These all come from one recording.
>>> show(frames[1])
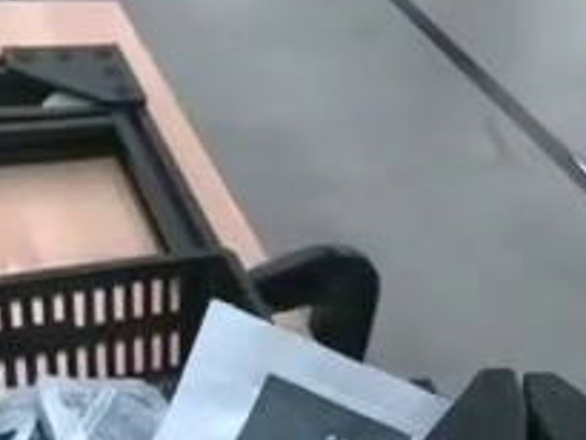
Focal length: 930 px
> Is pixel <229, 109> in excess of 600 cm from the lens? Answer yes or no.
No
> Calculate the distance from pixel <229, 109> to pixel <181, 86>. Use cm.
15 cm
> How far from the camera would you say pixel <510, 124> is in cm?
241 cm
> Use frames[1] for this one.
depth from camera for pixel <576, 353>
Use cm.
171 cm
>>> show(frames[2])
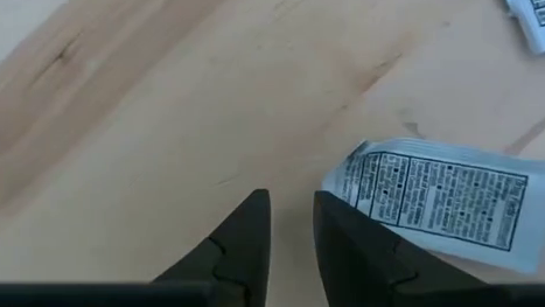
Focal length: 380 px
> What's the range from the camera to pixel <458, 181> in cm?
11 cm
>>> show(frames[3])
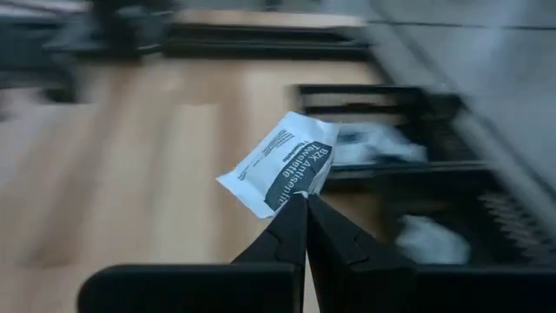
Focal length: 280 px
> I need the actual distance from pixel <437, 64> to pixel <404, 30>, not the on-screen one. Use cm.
63 cm
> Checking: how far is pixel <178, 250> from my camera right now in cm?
21 cm
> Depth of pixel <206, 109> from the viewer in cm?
33 cm
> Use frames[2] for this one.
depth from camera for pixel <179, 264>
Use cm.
6 cm
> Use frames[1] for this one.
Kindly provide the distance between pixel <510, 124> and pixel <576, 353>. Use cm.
87 cm
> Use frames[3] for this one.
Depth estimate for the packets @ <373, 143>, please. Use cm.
27 cm
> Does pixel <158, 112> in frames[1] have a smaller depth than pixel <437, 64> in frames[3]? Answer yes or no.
Yes
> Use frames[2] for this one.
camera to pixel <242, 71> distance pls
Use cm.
12 cm
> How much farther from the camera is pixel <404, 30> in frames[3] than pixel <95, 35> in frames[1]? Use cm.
211 cm
